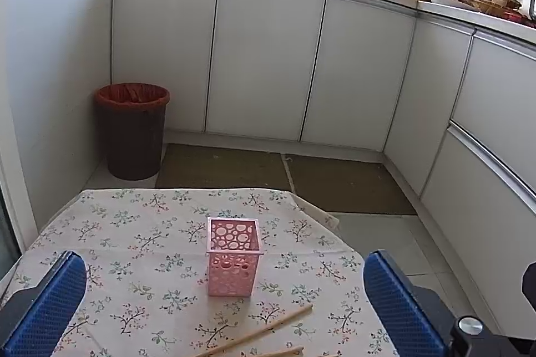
1. If the red-lined trash bin seen at (x=130, y=111) and the pink perforated holder seen at (x=234, y=251) were moved into a crowded drawer, which would need the larger clear patch, the red-lined trash bin seen at (x=130, y=111) or the pink perforated holder seen at (x=234, y=251)?
the red-lined trash bin
2. Is the pink perforated holder seen at (x=234, y=251) less likely than the red-lined trash bin seen at (x=130, y=111) to fit entirely within the robot hand?
no
3. Which way should I slide the crop box to centre the red-lined trash bin seen at (x=130, y=111), right or left?
left
4. Turned upside down by a half turn, would the image show the red-lined trash bin seen at (x=130, y=111) in its left half?
no
